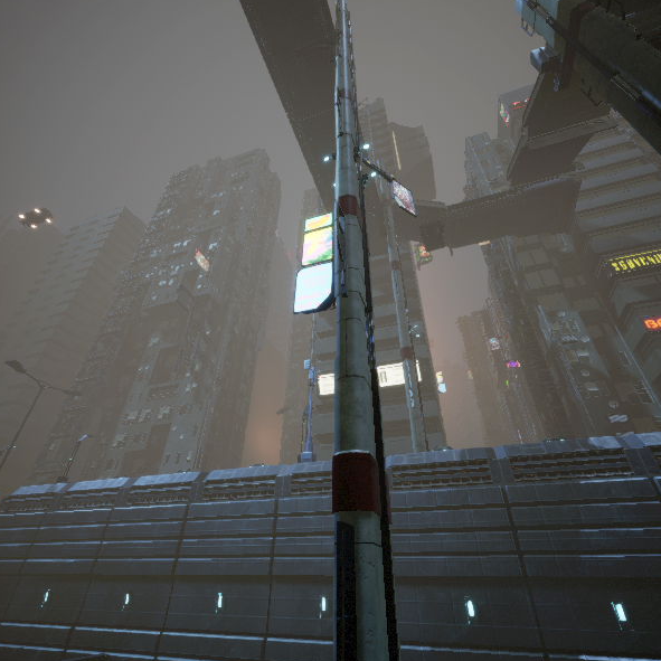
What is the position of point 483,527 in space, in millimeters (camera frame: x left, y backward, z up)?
(-7071, -16718, -9065)

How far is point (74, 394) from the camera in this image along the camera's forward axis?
41868 millimetres

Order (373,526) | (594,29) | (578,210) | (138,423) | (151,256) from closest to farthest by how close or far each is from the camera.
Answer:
1. (373,526)
2. (594,29)
3. (578,210)
4. (138,423)
5. (151,256)

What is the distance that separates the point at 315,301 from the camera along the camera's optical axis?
11327 millimetres

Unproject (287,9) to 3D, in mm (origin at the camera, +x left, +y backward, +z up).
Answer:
(3047, -25147, 22975)

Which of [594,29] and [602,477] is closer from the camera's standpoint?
[594,29]

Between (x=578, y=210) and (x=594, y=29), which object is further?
(x=578, y=210)

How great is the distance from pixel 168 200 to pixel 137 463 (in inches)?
2118

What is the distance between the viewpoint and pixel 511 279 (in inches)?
1502

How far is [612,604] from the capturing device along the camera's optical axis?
14.2 m

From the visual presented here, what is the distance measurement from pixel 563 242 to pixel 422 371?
21.9 m

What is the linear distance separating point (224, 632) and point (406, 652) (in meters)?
9.14

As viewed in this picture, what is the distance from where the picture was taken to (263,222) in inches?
2911

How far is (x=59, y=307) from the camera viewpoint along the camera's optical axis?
69.6 m

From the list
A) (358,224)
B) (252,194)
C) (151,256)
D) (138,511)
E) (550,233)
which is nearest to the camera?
(358,224)

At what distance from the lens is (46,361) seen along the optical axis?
6317 cm

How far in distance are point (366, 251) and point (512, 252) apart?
32316 mm

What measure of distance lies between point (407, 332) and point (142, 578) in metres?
22.7

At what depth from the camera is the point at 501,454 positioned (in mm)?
18813

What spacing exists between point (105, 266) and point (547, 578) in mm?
90620

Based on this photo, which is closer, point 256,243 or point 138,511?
point 138,511

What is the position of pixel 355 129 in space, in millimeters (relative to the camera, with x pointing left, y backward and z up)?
(-1171, -16950, 9657)

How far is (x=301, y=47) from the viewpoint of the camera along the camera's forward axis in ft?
86.6
